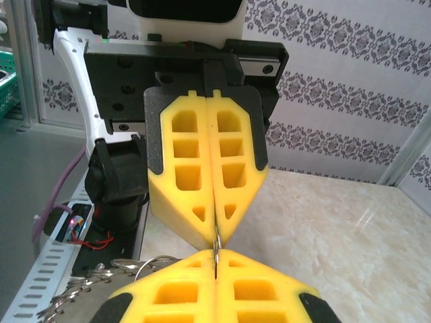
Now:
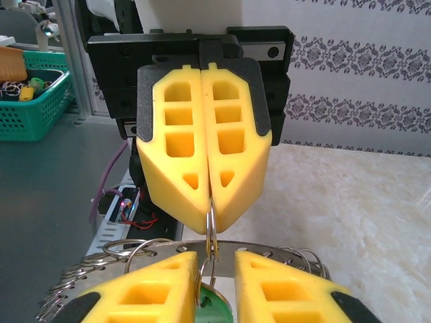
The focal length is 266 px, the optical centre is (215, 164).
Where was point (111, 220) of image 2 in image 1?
[58, 240]
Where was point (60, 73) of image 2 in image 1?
[4, 74]
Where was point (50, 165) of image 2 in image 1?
out of view
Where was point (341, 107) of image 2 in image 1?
[294, 133]
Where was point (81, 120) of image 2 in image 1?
[25, 128]
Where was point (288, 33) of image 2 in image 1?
[283, 53]
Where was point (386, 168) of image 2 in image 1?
[333, 191]
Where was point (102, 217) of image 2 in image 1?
[47, 236]
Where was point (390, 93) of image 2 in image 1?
[336, 124]
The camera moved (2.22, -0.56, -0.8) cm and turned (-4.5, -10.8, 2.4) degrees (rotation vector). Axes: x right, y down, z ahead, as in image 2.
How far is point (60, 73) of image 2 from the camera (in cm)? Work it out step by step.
Same point in image 1: (4, 74)
Lens distortion: small
Corrected for the turn = (4, 74) rotated by (4.5, 10.8, -2.4) degrees = (68, 70)
Parallax in x = 68 - 60 = 8 px, too small to triangulate
Estimated depth ≈ 64.1 cm
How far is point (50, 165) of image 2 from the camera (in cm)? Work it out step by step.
Same point in image 1: out of view, so can't triangulate
Estimated depth ≈ 51.2 cm
